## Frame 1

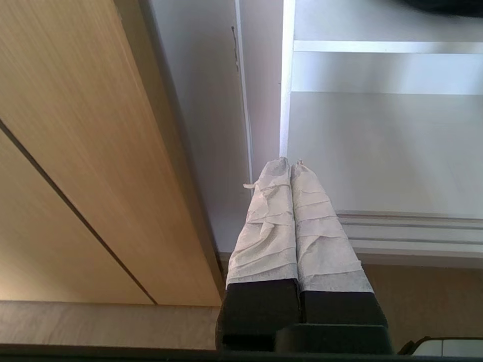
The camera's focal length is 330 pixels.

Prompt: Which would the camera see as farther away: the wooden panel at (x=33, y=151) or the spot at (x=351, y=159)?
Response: spot at (x=351, y=159)

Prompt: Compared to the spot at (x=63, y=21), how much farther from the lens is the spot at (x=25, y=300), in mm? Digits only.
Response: 511

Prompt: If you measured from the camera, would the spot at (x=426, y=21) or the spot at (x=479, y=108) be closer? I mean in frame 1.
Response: spot at (x=426, y=21)

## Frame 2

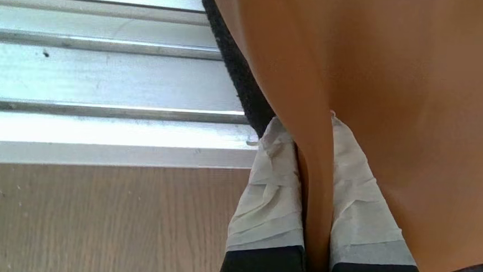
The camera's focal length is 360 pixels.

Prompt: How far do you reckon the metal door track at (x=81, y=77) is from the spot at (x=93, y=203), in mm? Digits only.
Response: 79

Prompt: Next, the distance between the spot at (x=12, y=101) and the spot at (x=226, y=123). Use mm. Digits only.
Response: 126

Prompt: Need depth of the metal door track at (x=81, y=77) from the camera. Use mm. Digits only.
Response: 234

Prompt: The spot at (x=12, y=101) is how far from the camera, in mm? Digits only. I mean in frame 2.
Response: 220

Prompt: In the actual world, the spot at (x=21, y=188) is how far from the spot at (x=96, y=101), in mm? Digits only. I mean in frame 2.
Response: 68

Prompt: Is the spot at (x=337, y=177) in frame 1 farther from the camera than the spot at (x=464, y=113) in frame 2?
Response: yep

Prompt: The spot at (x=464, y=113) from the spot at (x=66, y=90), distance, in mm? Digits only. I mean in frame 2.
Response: 221

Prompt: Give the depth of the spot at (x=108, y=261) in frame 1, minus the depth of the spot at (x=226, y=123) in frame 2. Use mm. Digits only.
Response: 299

